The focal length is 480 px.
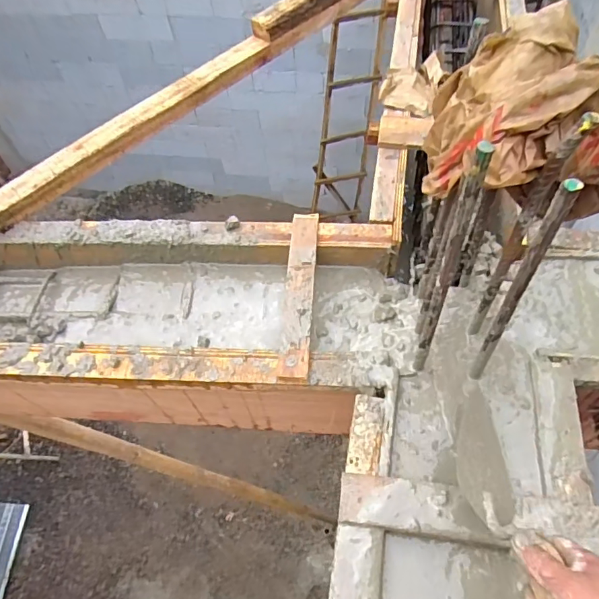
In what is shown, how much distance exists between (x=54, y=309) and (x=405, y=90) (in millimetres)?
752

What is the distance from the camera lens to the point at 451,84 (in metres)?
0.51

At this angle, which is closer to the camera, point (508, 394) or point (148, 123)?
point (508, 394)

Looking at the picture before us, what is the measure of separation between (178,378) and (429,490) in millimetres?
349

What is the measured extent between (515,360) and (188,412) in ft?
1.85

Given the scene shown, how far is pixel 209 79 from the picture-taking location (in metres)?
0.94

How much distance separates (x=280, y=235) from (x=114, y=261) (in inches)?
11.98

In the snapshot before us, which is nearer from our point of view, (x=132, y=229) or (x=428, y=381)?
(x=428, y=381)

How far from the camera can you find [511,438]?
58.6 cm

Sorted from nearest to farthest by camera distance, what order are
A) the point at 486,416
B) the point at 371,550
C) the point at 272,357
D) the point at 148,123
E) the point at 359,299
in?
1. the point at 371,550
2. the point at 486,416
3. the point at 272,357
4. the point at 359,299
5. the point at 148,123

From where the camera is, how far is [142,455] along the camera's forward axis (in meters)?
1.68

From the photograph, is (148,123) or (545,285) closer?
(545,285)

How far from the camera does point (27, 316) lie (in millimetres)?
790

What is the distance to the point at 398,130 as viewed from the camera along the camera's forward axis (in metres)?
0.84

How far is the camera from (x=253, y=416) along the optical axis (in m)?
0.88

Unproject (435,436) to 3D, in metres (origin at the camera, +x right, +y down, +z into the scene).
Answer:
(0.170, 0.171, 0.594)

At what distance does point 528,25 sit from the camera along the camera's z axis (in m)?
0.40

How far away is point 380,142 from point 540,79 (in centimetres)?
44.7

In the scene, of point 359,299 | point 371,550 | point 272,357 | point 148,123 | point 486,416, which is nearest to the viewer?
point 371,550

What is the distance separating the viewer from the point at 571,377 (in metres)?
0.61

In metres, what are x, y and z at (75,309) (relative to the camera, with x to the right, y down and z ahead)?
(-0.375, 0.017, 0.796)

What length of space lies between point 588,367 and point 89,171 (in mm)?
855

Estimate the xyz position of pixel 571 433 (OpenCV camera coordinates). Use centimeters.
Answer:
(32.8, 16.2, 57.4)
